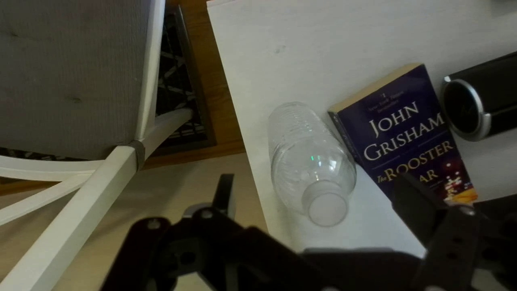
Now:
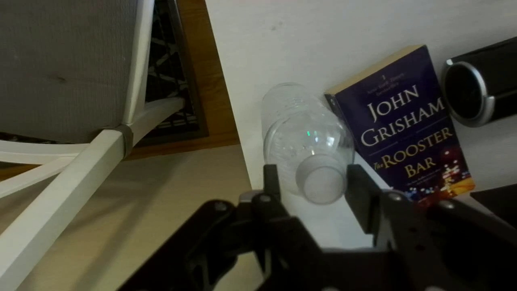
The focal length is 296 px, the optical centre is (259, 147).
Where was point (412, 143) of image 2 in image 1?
[413, 156]
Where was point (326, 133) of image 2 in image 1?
[328, 157]
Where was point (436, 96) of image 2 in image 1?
[436, 112]
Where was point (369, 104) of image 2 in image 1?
[370, 121]
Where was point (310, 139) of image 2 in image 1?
[314, 163]
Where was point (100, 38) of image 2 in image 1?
[113, 60]
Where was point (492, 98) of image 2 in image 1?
[488, 115]
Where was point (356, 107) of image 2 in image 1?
[358, 123]
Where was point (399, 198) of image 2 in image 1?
on the gripper
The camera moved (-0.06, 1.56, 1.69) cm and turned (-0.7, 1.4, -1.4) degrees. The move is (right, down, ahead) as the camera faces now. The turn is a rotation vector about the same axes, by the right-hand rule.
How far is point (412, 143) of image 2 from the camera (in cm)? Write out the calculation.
Match in image 1: (413, 156)
Lens distortion: small
Corrected for the turn = (413, 156) rotated by (0.7, -1.4, 1.4) degrees = (404, 156)
Parallax in y = 156 - 143 = 13 px
Pixels from centre = 156 - 147 = 9 px
Depth = (focal length * move down - pixels from centre * move ahead) / parallax = (296 * 1.56 - 9 * 1.69) / 13 = (461.76 - 15.21) / 13 = 446.55 / 13 = 34.4 cm
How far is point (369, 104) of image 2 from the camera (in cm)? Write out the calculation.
Match in image 1: (370, 121)
Lens distortion: small
Corrected for the turn = (370, 121) rotated by (0.7, -1.4, 1.4) degrees = (363, 120)
Parallax in y = 120 - 104 = 16 px
Pixels from centre = 120 - 147 = -27 px
Depth = (focal length * move down - pixels from centre * move ahead) / parallax = (296 * 1.56 - (-27) * 1.69) / 16 = (461.76 - (-45.63)) / 16 = 507.39 / 16 = 31.7 cm
